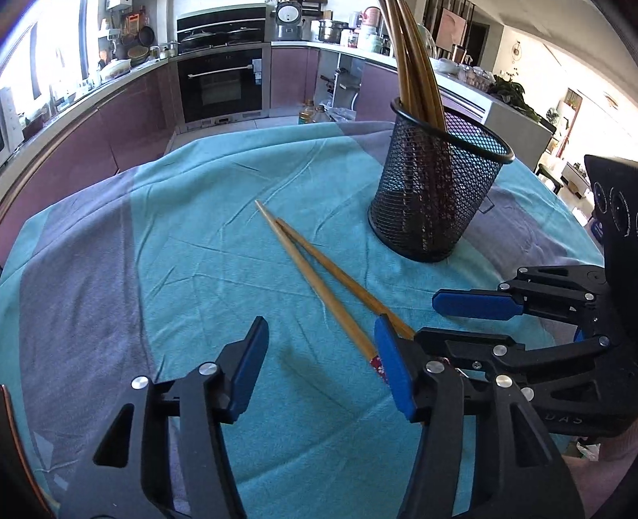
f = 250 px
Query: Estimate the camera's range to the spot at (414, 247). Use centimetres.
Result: 16.0 centimetres
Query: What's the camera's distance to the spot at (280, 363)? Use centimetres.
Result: 11.4 centimetres
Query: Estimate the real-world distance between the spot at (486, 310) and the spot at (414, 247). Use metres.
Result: 0.065 metres
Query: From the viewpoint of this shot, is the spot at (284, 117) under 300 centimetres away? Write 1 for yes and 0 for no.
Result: 1
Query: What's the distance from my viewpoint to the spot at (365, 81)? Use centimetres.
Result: 106.7 centimetres
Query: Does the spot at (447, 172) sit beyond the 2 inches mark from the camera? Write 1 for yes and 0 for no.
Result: 1
